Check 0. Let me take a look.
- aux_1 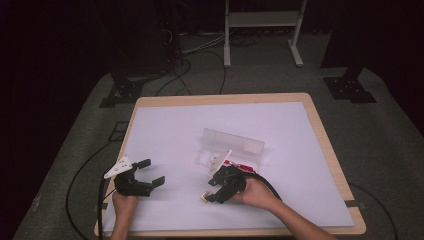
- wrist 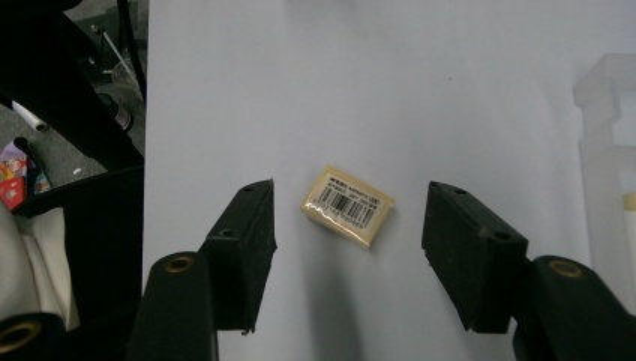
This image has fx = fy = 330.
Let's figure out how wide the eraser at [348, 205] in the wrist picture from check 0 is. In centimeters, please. 3.1
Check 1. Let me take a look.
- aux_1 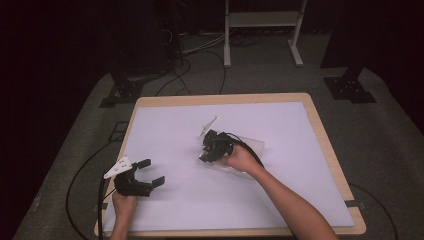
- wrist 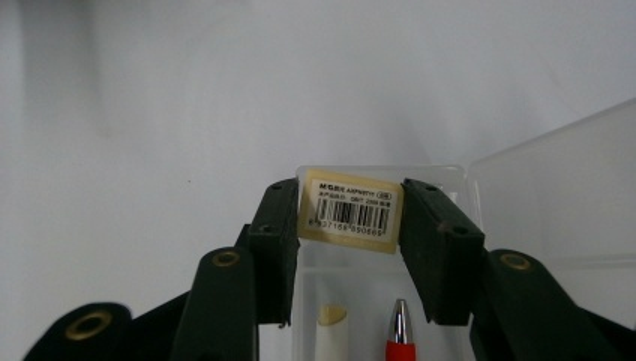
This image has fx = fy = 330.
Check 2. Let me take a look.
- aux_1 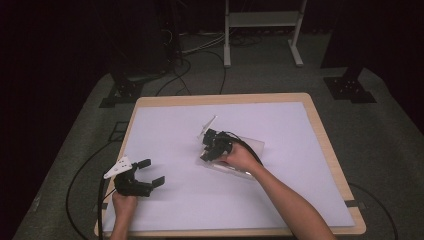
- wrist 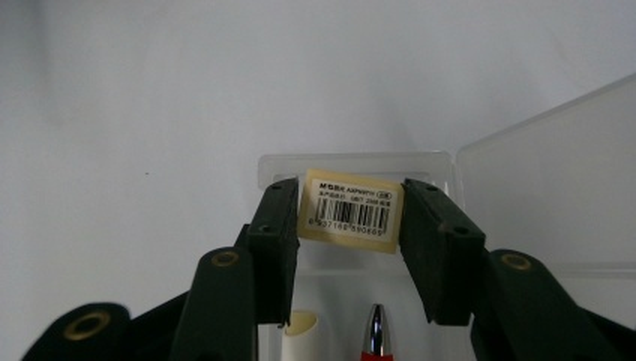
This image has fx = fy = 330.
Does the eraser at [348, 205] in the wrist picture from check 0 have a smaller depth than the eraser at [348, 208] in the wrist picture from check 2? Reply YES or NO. NO
